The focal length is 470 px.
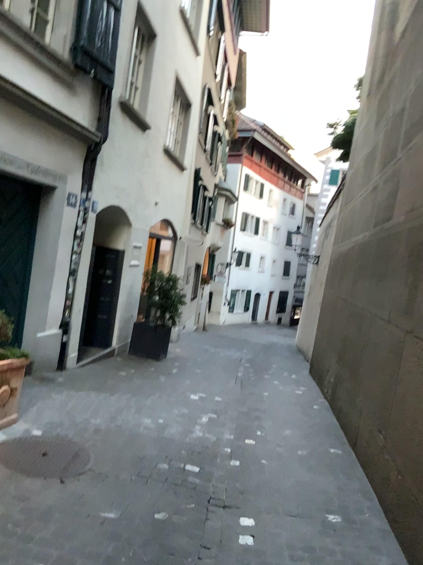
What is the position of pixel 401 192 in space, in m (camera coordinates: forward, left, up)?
(4.57, -1.84, 0.81)

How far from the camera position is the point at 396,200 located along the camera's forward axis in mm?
4688

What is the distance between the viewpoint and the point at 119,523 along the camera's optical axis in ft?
8.77

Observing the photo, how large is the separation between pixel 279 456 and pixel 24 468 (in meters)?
2.15

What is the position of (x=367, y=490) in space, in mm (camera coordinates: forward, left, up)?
(3695, -1229, -1667)

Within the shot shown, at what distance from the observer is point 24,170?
4750mm

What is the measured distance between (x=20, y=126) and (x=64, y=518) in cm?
364

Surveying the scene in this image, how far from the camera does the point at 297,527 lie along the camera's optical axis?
2957mm

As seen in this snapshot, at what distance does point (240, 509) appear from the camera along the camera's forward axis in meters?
3.10

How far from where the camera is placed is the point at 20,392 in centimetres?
475

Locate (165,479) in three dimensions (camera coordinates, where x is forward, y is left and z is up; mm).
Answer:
(3383, 325, -1447)

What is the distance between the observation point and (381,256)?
16.1 ft

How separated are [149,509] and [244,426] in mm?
2205

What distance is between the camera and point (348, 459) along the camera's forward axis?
14.2ft

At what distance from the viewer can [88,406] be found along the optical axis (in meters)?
4.72

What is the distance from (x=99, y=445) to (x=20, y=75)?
3.35 meters
